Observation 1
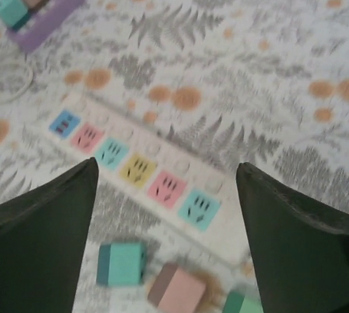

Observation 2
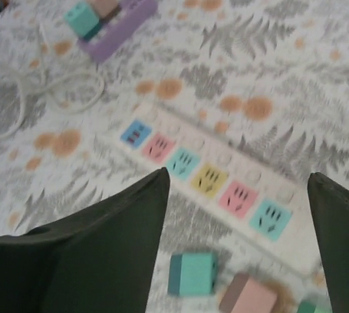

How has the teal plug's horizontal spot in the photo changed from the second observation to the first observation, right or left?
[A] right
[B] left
[B]
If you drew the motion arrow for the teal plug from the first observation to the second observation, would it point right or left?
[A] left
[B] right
[B]
